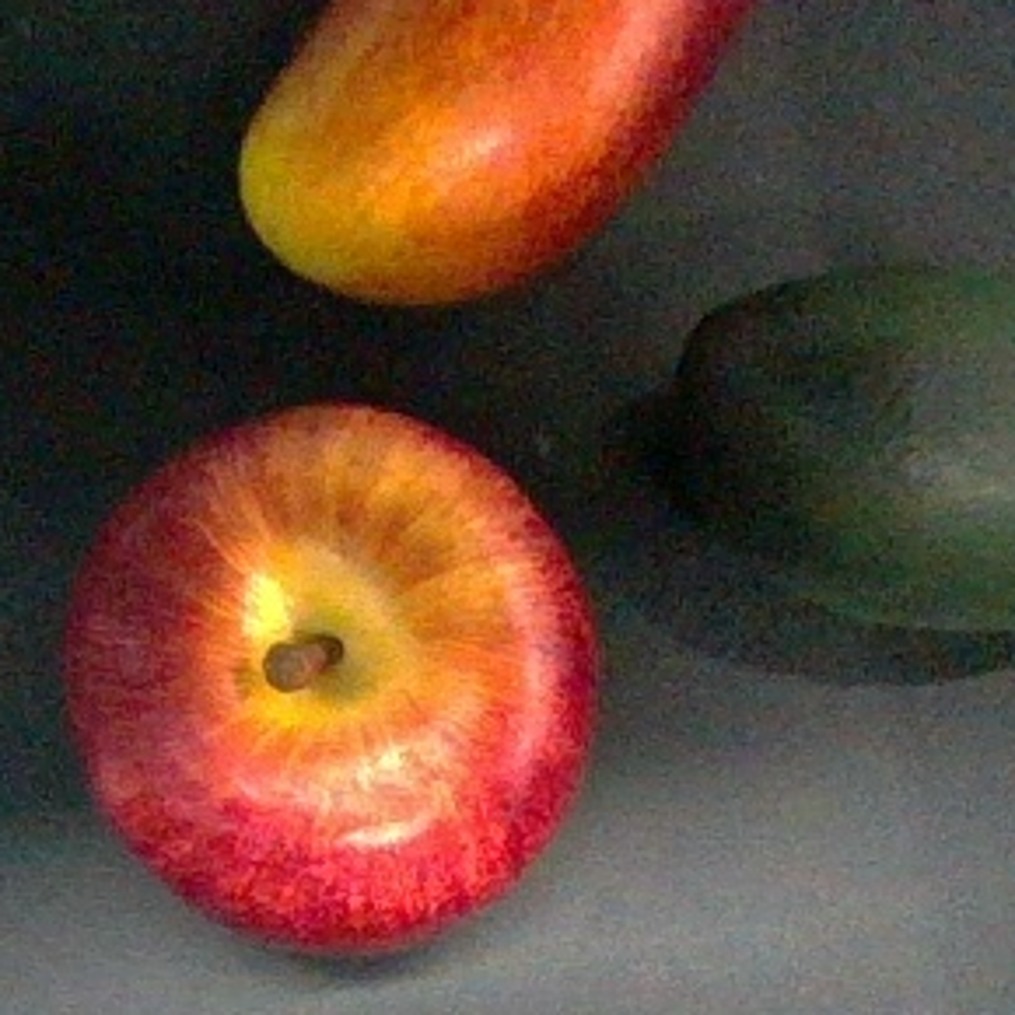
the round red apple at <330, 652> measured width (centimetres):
7.1
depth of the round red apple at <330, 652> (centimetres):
18.2
